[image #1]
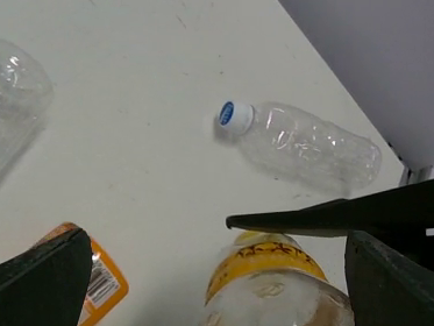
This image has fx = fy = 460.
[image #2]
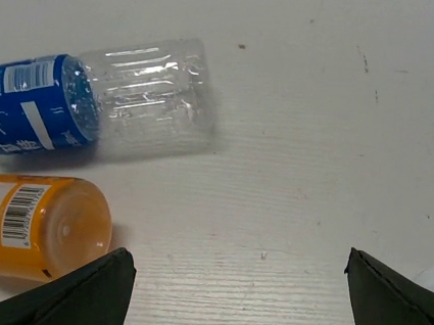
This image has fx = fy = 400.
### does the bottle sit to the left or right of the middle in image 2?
Left

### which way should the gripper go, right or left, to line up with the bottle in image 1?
Right

